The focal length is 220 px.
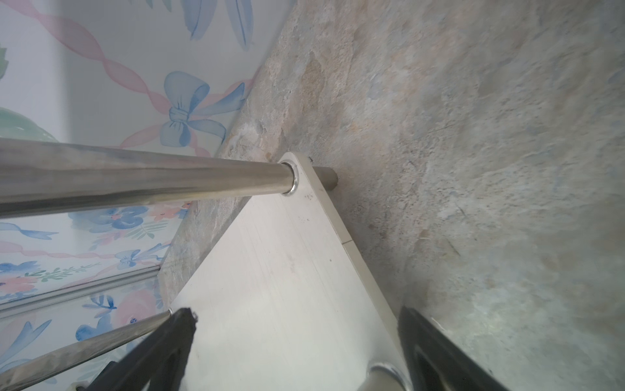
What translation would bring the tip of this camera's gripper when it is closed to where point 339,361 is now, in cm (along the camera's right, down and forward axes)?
(3.7, 7.7, 8.4)

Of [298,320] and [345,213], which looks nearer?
[298,320]

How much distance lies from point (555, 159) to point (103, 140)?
1.654ft

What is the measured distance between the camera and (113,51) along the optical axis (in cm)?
25.8

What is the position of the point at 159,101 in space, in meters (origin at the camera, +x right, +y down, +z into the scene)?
(-0.204, -0.132, 0.327)

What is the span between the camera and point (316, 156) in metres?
0.258

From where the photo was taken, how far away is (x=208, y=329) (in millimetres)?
348

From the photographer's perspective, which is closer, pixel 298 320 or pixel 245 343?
pixel 298 320

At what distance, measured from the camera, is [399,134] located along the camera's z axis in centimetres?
19.2

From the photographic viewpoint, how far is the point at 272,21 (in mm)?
298

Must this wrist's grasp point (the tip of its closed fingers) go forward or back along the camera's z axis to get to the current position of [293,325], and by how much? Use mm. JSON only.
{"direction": "forward", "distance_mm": 123}

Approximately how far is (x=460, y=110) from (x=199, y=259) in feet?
1.761

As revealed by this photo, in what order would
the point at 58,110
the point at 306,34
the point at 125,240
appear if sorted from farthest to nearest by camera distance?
the point at 125,240
the point at 58,110
the point at 306,34

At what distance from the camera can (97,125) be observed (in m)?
0.319

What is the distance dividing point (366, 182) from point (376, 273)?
3.29 inches

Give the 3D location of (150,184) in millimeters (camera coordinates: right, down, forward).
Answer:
(-77, -6, 116)

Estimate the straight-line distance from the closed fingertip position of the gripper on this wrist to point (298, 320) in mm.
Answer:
132

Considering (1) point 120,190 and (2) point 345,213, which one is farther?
(2) point 345,213

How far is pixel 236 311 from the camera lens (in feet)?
0.951

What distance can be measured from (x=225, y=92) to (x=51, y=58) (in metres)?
0.194

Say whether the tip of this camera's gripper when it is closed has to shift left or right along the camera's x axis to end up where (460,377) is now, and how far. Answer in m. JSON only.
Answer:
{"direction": "right", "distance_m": 0.046}

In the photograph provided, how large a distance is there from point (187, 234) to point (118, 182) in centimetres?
50.6

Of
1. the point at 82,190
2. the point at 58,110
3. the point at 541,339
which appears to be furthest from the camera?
the point at 58,110

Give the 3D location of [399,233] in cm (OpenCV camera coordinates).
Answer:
(9.3, 3.2, 19.6)

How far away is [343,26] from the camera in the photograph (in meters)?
0.226

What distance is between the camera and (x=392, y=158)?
19.7 cm

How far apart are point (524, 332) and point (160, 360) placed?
0.211 m
